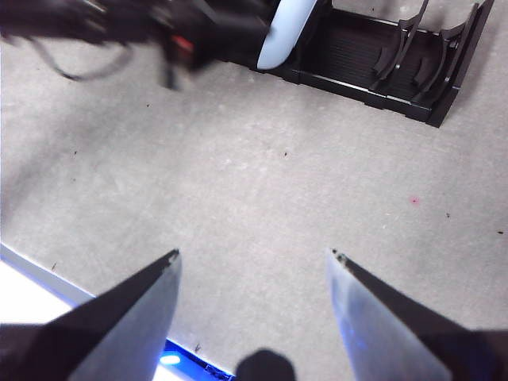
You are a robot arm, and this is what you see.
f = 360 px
Operator: Which direction, right or left, gets the blue plate at column 282, row 32 over to the rack at column 413, row 71?
Robot: right
Operator: To widen the gap from the blue plate at column 282, row 32, which vertical direction should the gripper move in the picture?
Robot: down
